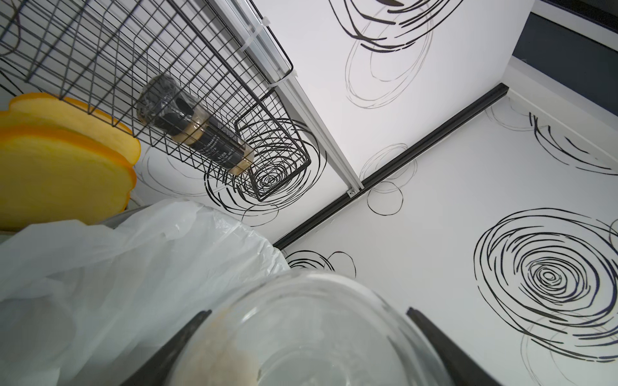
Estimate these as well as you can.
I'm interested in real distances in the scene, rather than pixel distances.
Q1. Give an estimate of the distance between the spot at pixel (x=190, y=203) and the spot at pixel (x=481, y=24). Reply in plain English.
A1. That's roughly 65.0 cm.

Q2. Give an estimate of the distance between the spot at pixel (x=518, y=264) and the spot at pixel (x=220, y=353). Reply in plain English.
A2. That's roughly 75.0 cm.

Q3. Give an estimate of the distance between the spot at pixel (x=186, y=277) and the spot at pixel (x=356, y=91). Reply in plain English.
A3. That's roughly 44.0 cm.

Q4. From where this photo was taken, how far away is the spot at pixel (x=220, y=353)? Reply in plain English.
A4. Roughly 7.9 cm.

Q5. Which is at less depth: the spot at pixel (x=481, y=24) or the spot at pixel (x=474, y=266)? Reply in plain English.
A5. The spot at pixel (x=481, y=24) is the nearer one.

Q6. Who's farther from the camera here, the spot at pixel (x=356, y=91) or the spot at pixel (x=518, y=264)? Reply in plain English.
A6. The spot at pixel (x=518, y=264) is further away.

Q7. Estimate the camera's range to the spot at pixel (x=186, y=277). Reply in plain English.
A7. Maybe 23.1 cm.

